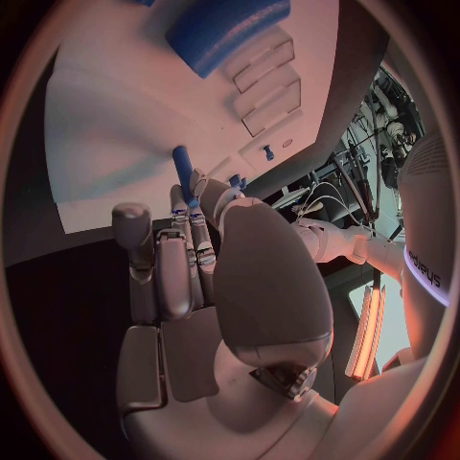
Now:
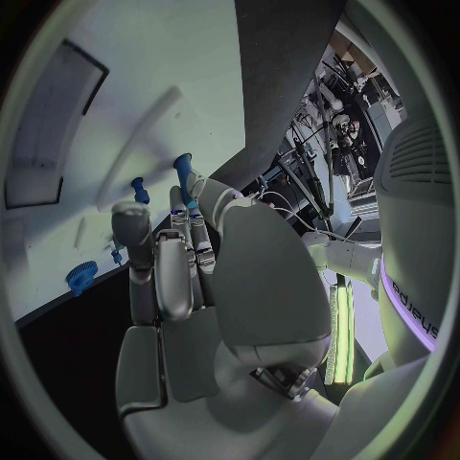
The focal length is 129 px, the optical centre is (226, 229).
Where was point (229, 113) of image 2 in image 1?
[314, 122]
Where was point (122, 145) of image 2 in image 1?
[273, 125]
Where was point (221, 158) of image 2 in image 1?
[300, 147]
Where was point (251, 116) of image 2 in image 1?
[323, 124]
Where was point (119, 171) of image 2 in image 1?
[266, 137]
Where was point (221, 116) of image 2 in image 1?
[310, 123]
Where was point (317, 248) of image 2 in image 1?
[360, 240]
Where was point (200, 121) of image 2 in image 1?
[302, 124]
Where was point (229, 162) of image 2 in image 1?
[303, 151]
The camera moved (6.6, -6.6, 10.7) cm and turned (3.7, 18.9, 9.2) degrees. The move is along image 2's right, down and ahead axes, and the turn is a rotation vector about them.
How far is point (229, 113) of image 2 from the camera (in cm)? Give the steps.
In image 1: (314, 122)
Lens distortion: too large to triangulate
Depth ≈ 11.4 cm
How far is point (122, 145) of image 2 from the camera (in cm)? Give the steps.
In image 1: (273, 125)
Lens distortion: too large to triangulate
Depth ≈ 6.5 cm
